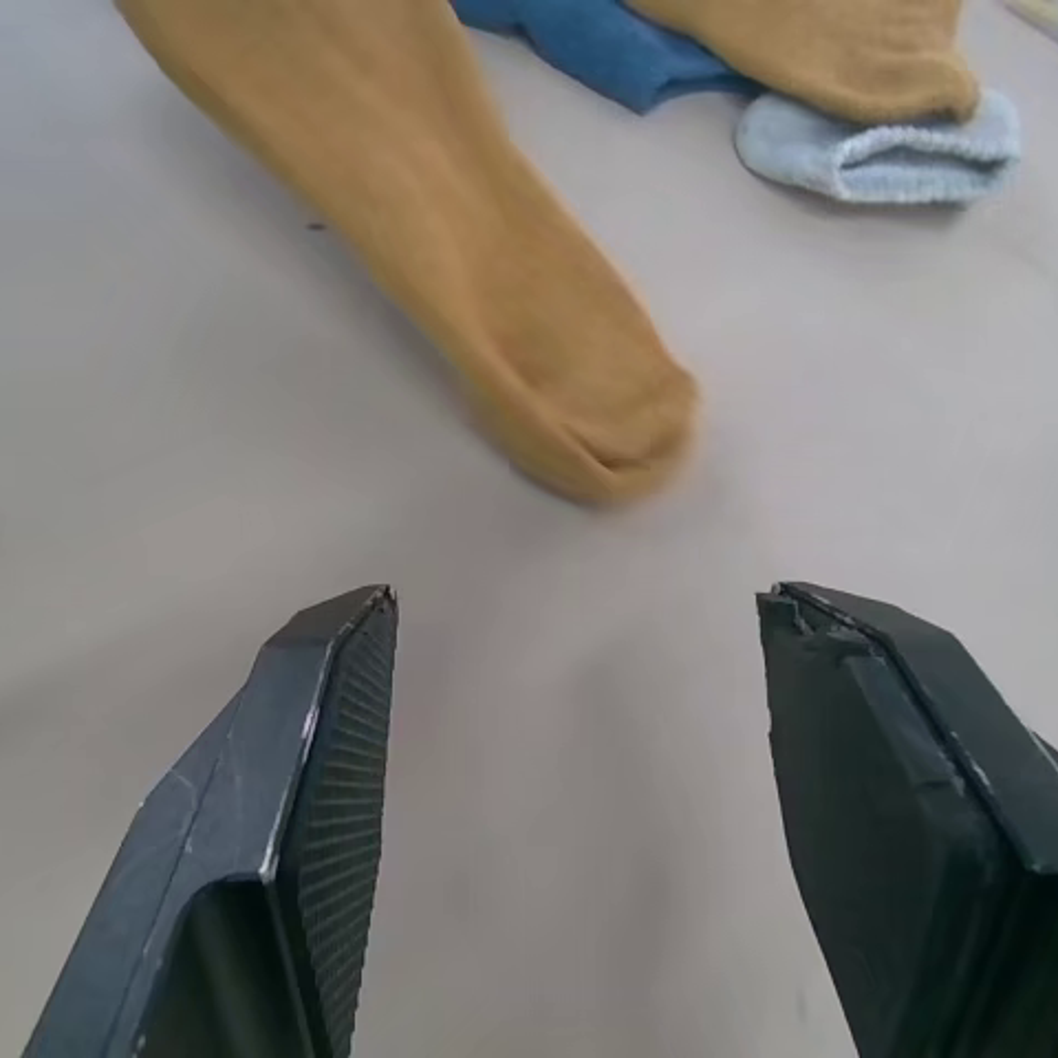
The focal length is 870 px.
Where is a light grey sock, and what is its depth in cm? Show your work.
Pixel: (918, 164)
Endpoints: (739, 152), (1019, 146)
Size in the image = sqrt((1019 - 739)^2 + (152 - 146)^2) = 280 px
Actual size ≈ 8.7 cm
Distance = focal length * actual size / size in the image = 870 * 8.7 / 280 = 27.0 cm
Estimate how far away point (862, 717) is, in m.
0.07
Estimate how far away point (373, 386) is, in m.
0.18
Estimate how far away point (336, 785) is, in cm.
7.0
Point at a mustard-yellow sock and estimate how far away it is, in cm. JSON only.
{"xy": [360, 98], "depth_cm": 17.8}
